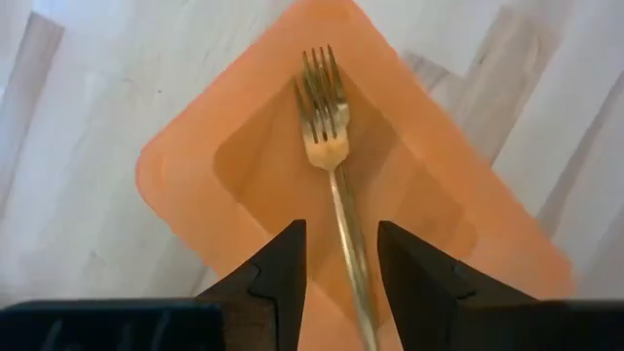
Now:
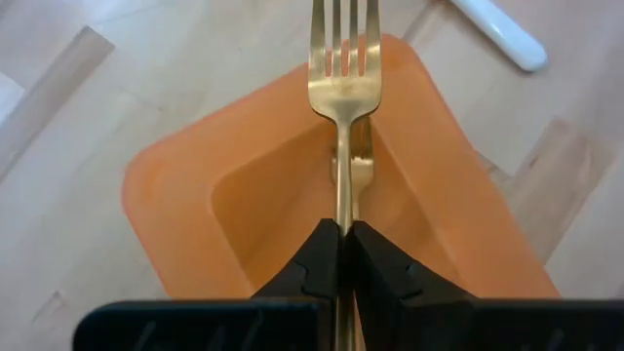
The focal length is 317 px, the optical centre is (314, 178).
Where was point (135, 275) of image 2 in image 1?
[150, 228]
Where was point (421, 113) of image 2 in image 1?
[368, 32]
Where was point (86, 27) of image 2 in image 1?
[32, 14]
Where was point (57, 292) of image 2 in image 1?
[93, 252]
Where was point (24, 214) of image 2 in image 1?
[45, 197]
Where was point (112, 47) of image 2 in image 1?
[62, 29]
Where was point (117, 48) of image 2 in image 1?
[67, 29]
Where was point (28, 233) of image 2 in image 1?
[54, 211]
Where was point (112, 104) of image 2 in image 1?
[83, 85]
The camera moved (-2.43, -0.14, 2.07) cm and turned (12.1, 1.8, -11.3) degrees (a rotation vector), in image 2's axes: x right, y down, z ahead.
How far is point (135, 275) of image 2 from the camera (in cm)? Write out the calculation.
In image 1: (150, 228)
Lens distortion: small
With the camera's turn undone = (150, 228) rotated by (-12.1, -1.8, 11.3) degrees = (115, 264)
Shift in x = 115 - 135 = -20 px
Pixels from centre = 115 - 314 = -199 px
Depth = (focal length * move right - pixels from centre * move ahead) / shift = (317 * (-2.43) - (-199) * 2.07) / (-20) = (-770.31 - (-411.93)) / (-20) = -358.38 / (-20) = 17.9 cm
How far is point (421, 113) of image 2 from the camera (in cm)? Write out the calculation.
In image 1: (368, 32)
Lens distortion: small
With the camera's turn undone = (368, 32) rotated by (-12.1, -1.8, 11.3) degrees = (374, 118)
Shift in x = 374 - 421 = -47 px
Pixels from centre = 374 - 314 = 60 px
Depth = (focal length * move right - pixels from centre * move ahead) / shift = (317 * (-2.43) - 60 * 2.07) / (-47) = (-770.31 - 124.2) / (-47) = -894.51 / (-47) = 19.0 cm
